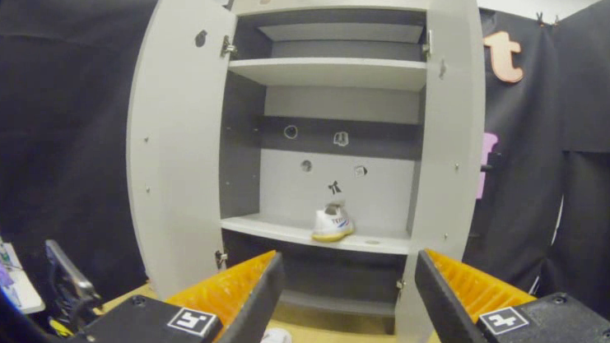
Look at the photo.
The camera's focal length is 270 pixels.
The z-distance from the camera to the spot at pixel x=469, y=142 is 23.9 centimetres.
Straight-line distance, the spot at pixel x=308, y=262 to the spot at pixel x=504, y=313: 81.5 centimetres.
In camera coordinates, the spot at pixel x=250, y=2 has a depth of 52.6 centimetres.
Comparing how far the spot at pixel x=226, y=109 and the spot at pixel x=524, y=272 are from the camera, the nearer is the spot at pixel x=226, y=109.
